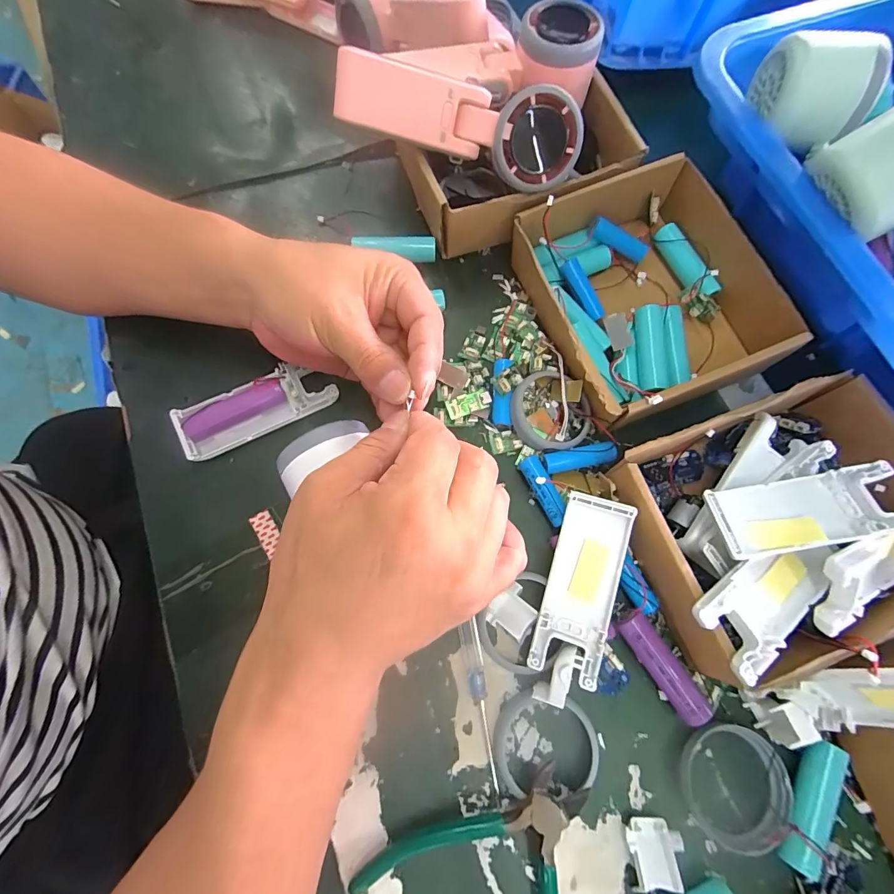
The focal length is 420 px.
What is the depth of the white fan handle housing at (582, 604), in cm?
25.2
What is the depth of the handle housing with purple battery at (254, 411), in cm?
28.8
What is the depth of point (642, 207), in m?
0.279
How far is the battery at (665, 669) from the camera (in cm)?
25.1
